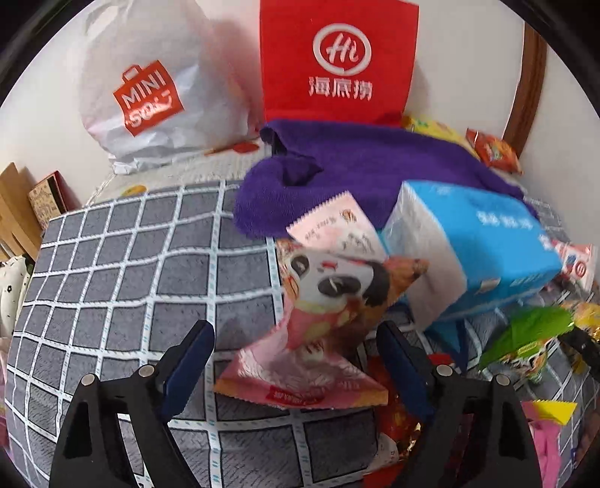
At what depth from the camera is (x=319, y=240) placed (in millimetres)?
127

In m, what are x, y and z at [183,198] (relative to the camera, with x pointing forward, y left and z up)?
(0.200, 0.109, 0.061)

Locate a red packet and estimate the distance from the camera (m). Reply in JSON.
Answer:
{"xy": [393, 413], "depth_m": 0.082}

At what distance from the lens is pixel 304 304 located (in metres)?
0.08

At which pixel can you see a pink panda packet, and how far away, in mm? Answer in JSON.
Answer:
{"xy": [319, 319], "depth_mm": 77}

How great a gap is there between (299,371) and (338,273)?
38 millimetres

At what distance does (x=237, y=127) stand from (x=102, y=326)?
305 mm

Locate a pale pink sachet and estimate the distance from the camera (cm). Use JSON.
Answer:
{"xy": [337, 229], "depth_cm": 13.2}

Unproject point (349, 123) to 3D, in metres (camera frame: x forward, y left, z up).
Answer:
(0.291, -0.080, 0.202)

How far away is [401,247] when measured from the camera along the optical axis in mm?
147

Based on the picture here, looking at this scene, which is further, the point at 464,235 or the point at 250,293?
the point at 250,293

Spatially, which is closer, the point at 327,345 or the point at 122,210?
the point at 327,345

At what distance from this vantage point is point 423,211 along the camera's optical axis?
118mm

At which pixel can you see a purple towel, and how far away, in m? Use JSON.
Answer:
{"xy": [356, 169], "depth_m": 0.251}

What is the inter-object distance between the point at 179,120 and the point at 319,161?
194mm

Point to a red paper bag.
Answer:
(337, 59)

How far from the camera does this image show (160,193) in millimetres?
203

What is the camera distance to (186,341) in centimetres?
8.5

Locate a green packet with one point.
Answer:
(525,337)

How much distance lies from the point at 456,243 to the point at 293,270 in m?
0.09

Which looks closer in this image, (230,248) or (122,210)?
(230,248)

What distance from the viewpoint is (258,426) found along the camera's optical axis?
90 mm

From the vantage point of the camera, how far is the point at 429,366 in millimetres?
69
